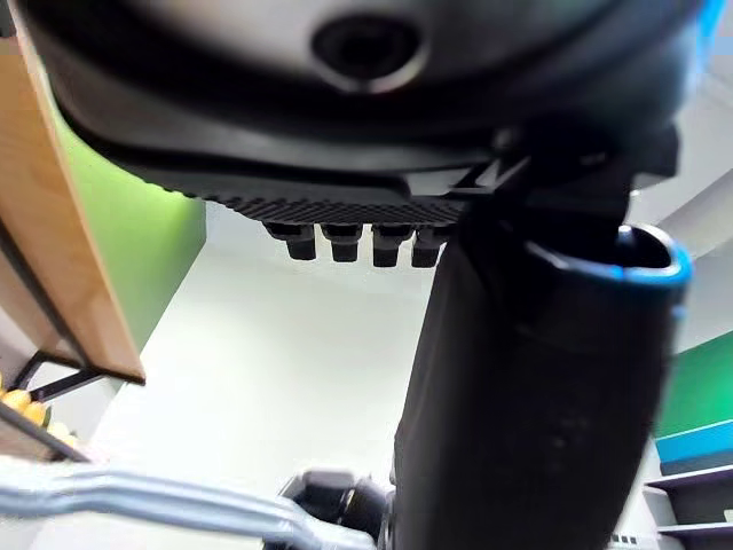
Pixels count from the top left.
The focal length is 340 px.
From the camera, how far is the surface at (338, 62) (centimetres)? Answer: 4.0 cm
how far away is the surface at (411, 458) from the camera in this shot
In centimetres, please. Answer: 7.8 cm
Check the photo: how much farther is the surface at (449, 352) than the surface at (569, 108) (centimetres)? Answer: 2.1 cm
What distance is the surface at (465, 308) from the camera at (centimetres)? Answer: 6.1 cm
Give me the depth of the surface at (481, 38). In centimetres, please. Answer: 3.7 cm
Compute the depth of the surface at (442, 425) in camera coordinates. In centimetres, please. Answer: 6.6 cm
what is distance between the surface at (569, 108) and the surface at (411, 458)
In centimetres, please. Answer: 7.3 cm
